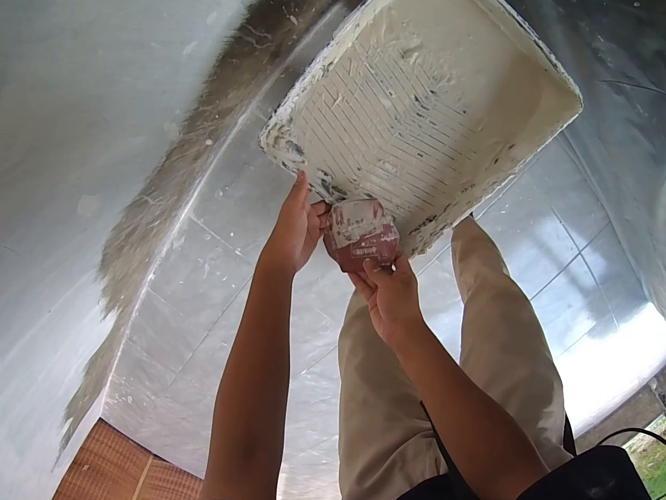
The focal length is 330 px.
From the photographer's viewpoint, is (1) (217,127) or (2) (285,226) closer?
(2) (285,226)

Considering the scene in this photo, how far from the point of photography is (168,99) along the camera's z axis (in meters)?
0.40

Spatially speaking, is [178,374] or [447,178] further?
[178,374]

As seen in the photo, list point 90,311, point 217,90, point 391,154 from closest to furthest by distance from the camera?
1. point 391,154
2. point 217,90
3. point 90,311

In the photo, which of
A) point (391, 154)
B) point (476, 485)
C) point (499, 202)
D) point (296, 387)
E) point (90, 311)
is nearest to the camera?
point (476, 485)

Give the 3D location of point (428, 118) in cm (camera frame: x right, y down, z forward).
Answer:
(12.7, -17.6, 40.6)

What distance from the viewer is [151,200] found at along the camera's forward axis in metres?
0.62

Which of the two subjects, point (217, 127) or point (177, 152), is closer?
point (177, 152)

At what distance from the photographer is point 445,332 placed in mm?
1107

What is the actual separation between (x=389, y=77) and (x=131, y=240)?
2.070ft

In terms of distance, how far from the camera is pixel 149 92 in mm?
335

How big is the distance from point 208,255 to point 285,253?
799 millimetres

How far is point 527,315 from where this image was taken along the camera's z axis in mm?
489

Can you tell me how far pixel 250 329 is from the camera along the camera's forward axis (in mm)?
334

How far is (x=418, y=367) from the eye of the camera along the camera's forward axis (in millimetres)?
361

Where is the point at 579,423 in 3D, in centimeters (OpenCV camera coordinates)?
(154.1, 104.5, 140.9)

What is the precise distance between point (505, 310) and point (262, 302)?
40.7 centimetres

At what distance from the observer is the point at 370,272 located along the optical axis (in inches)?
17.17

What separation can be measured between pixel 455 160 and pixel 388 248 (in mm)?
156

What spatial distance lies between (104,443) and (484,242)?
2704 mm

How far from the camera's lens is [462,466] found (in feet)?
0.94

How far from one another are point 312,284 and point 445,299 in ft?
1.48

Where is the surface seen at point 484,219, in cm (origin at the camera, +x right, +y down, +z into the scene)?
(46.4, -9.8, 93.5)
